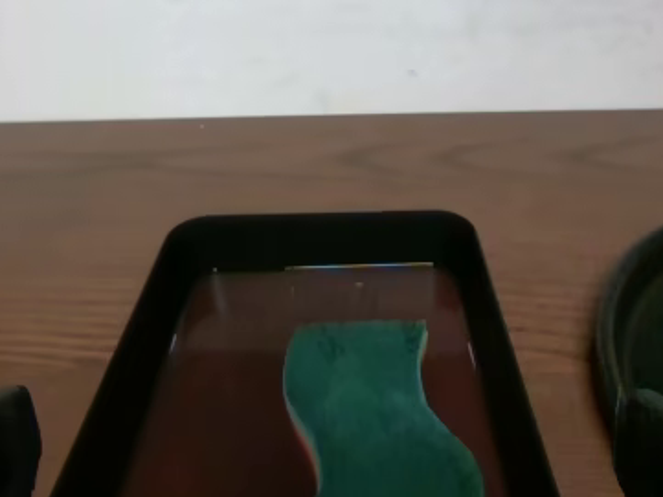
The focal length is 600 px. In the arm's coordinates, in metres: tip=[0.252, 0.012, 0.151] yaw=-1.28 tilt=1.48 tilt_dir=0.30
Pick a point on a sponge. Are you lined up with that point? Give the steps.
Sponge: at (377, 420)
Spot straight below the gripper: below the image
Offset right in the image ≈ 0.017 m
Offset up in the image ≈ 0.108 m
Image right, in the arm's axes = (cos(yaw), sin(yaw)) = (cos(-1.28), sin(-1.28)) = (0.287, -0.958)
Image up, in the arm's axes = (-sin(yaw), cos(yaw)) = (0.958, 0.287)
Move = offset right × image right + offset up × image up = 0.017 × (0.287, -0.958) + 0.108 × (0.958, 0.287) = (0.108, 0.015) m
Goal = tip + move = (0.252, 0.012) + (0.108, 0.015) = (0.360, 0.027) m
Length of the move = √(0.108² + 0.015²) = 0.109 m
Lined up (within 0.02 m)? 0.109 ≥ 0.02, so no
